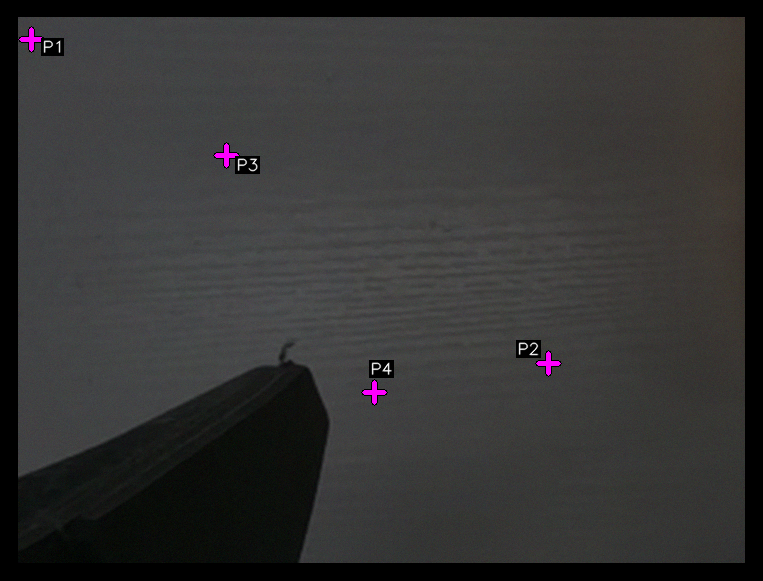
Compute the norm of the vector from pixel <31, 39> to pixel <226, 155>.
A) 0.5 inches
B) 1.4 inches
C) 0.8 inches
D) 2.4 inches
D
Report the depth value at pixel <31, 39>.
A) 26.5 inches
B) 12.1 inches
B
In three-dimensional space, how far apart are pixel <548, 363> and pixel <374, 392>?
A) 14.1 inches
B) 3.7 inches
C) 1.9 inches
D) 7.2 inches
C
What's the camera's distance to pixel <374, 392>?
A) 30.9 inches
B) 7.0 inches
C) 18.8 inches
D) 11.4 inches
D
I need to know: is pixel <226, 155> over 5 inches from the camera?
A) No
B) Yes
B
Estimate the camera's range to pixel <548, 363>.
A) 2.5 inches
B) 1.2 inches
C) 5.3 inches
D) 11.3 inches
D
